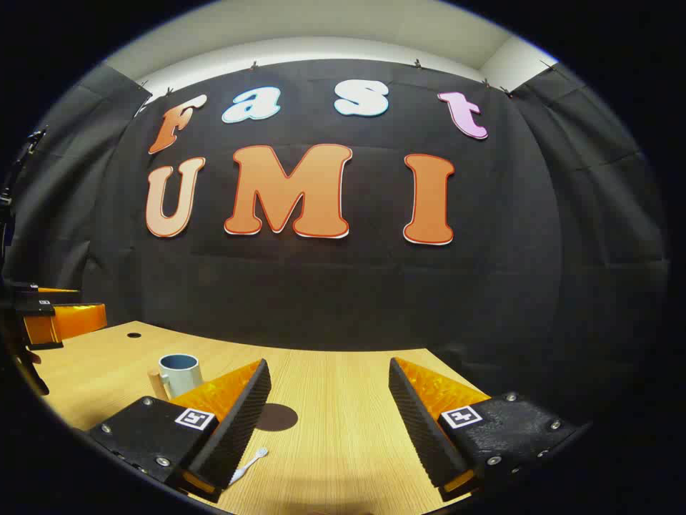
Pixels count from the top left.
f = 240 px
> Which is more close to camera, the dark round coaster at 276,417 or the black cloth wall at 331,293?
The dark round coaster
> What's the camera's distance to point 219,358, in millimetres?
442 mm
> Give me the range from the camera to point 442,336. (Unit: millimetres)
603 mm
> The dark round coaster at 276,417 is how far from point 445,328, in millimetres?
532 mm
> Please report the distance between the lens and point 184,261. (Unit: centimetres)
60.3 cm
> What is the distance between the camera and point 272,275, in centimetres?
60.1 cm
